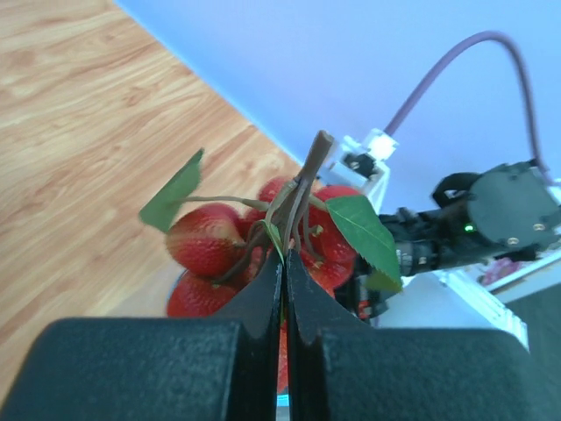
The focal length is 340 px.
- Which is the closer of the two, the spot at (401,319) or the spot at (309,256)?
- the spot at (309,256)
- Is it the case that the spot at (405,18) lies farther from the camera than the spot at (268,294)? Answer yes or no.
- yes
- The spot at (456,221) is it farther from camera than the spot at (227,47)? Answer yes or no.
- no
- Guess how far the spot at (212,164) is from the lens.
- 0.604 m
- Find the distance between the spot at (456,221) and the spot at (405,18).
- 0.436 m
